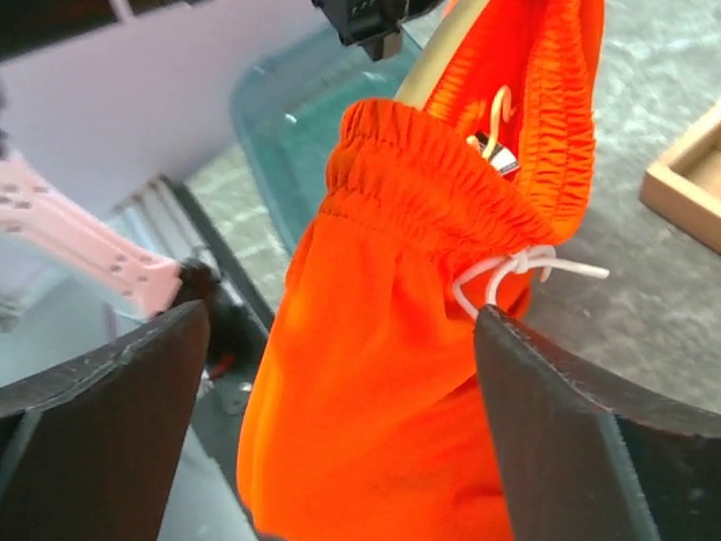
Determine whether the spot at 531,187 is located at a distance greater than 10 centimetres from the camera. yes
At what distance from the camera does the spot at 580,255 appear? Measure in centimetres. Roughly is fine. approx. 56 centimetres
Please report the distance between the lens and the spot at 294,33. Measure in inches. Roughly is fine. approx. 30 inches
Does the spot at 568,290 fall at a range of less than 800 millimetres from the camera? yes
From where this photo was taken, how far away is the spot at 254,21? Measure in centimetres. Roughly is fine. approx. 71 centimetres
